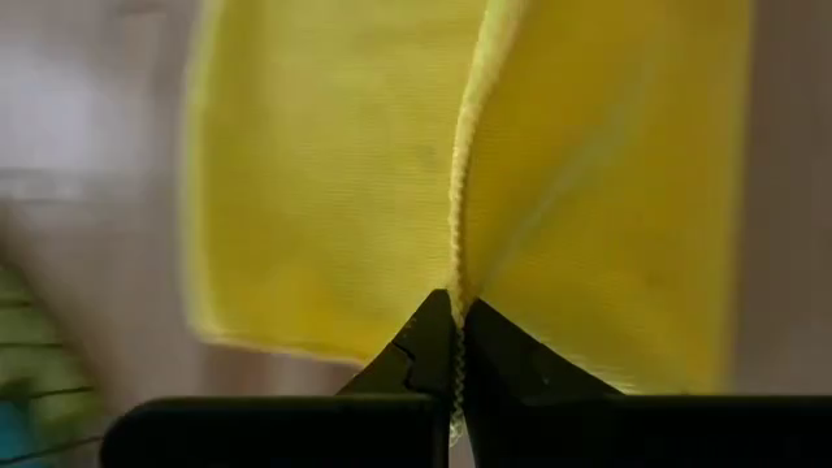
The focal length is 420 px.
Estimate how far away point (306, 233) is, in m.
0.19
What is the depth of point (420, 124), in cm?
17.8
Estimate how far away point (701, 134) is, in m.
0.16
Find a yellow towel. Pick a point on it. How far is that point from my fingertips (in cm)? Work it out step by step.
Where the fingertips would meet: pixel (458, 311), depth ≈ 11.0 cm
Yellow towel: pixel (573, 95), depth ≈ 15.5 cm
Forward = object depth - fingertip depth = 15.5 - 11.0 = 4.5 cm
Right of the fingertips ≈ 4.7 cm
Down from the fingertips ≈ -7.2 cm
Distance = √(forward² + right² + down²) = √(4.5² + 4.7² + (-7.2)²) = 9.7 cm
